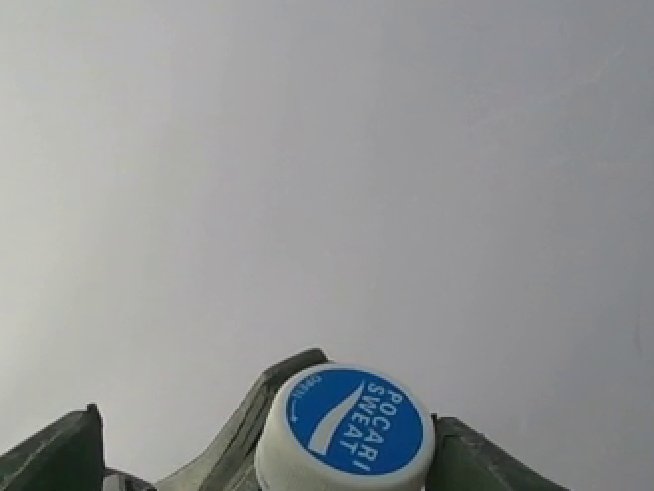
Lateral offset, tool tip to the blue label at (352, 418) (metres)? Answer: 0.017 metres right
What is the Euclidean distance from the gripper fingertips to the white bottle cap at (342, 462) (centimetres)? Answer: Approx. 2.6 centimetres
